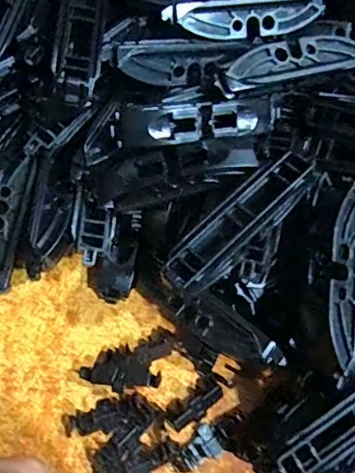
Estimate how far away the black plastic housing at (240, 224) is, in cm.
20.0
